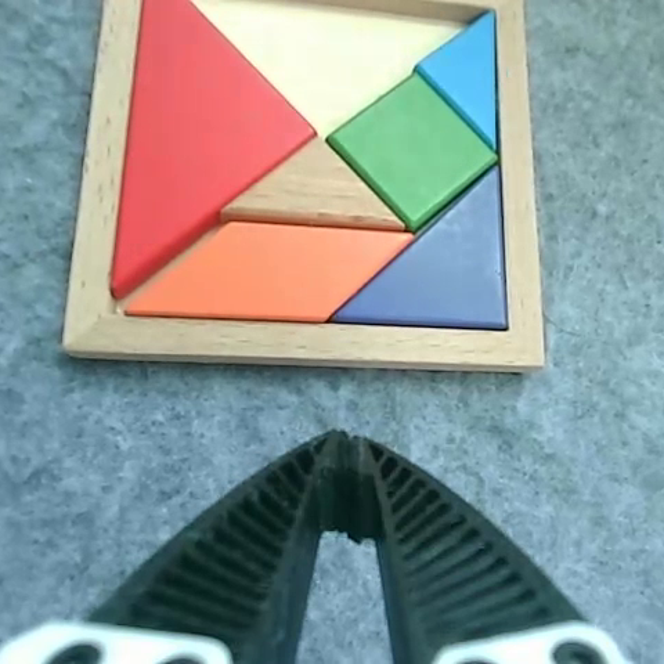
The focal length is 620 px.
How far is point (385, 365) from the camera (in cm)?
16.9
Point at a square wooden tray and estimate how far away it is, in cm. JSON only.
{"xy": [303, 343], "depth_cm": 16.1}
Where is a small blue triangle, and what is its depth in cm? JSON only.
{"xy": [469, 76], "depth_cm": 18.7}
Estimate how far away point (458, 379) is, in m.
0.175
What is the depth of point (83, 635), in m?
0.071
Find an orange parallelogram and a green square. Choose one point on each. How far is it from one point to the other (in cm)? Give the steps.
Orange parallelogram: pixel (269, 270), depth ≈ 16.3 cm
Green square: pixel (414, 148), depth ≈ 17.8 cm
Gap across the image ≈ 5.3 cm
Depth gap = 17.8 - 16.3 = 1.5 cm
Distance = √(gap across the image² + depth gap²) = √(5.3² + 1.5²) = 5.5 cm
